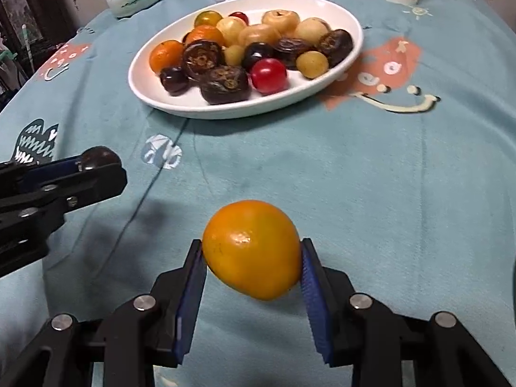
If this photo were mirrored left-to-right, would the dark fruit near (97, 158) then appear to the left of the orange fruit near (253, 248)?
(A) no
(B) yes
(A) no

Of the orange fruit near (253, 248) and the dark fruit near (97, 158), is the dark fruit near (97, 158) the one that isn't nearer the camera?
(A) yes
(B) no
(A) yes

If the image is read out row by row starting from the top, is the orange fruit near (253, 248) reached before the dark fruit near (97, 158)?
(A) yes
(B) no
(B) no

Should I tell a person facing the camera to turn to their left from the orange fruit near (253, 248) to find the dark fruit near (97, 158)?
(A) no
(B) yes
(A) no

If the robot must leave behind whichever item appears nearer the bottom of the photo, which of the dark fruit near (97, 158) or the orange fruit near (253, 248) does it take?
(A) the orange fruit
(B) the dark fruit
(B) the dark fruit

